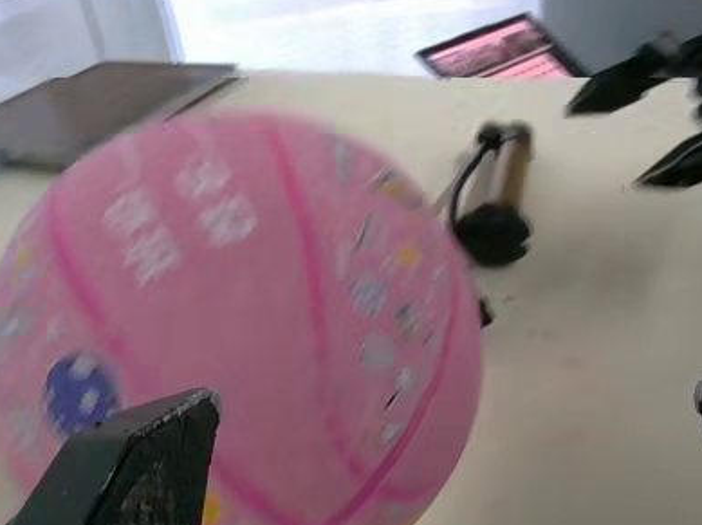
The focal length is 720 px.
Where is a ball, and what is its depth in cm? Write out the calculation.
Pixel: (246, 255)
Opposite edges: (31, 213), (448, 474)
Apparent span = sqrt((448 - 31)^2 + (474 - 213)^2) = 492 px
Physical span ≈ 14.9 cm
Depth = focal length * physical span / apparent span = 720 * 14.9 / 492 = 21.8 cm
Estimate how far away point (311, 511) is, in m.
0.200
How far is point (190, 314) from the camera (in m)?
0.193
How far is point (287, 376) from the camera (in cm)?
19.6
